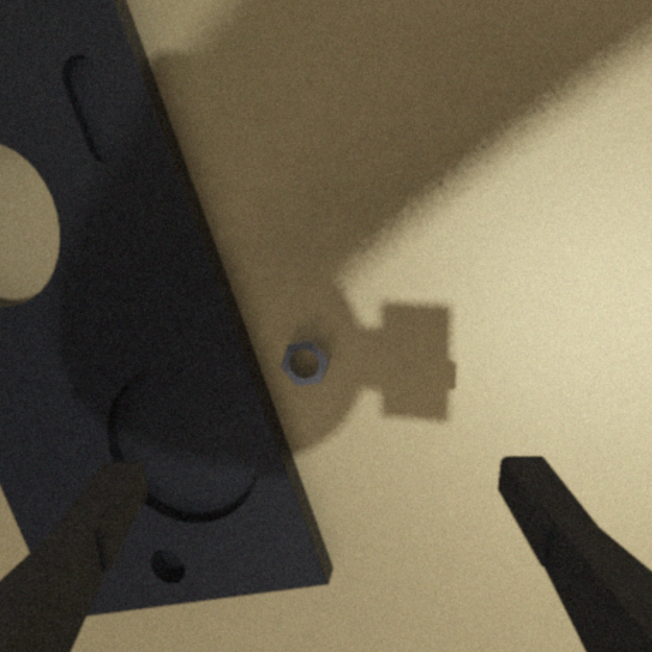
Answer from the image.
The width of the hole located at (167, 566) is 1.3 centimeters.
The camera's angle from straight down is 18 degrees.
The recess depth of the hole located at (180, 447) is 0.5 centimeters.
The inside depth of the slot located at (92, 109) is 0.4 centimeters.
